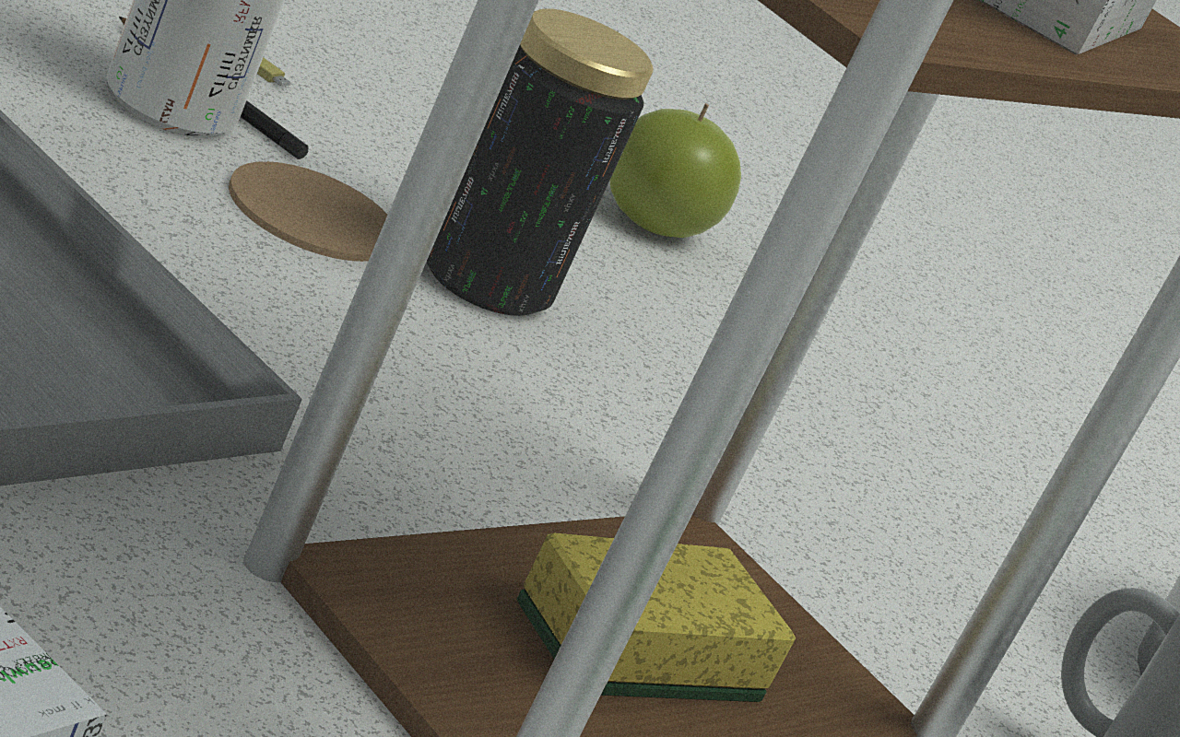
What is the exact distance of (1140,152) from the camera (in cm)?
199.2

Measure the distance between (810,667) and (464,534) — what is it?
15.6cm

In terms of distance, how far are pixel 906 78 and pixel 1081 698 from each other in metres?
0.42

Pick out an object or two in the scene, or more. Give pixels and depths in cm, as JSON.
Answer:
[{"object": "jar", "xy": [541, 164], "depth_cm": 119.0}, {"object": "coaster", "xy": [308, 209], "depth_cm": 123.7}]

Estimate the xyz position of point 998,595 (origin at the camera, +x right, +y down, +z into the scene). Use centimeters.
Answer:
(16.3, 9.1, 99.0)

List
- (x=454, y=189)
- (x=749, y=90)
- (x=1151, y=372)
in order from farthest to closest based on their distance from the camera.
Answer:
(x=749, y=90) → (x=1151, y=372) → (x=454, y=189)

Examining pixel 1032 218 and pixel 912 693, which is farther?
pixel 1032 218

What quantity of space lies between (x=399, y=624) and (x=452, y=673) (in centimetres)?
3.0

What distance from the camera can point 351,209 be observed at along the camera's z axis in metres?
1.26

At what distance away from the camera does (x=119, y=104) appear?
126.3cm

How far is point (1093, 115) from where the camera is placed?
6.667 ft

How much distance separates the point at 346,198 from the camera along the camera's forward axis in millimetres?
1267

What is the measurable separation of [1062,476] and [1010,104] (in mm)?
1031

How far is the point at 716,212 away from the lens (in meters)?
1.39

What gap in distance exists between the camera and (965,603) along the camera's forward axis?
3.823ft

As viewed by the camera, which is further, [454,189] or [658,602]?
[658,602]

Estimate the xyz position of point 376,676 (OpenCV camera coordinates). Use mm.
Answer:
(-78, 113, 905)

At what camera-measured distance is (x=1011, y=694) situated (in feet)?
3.63
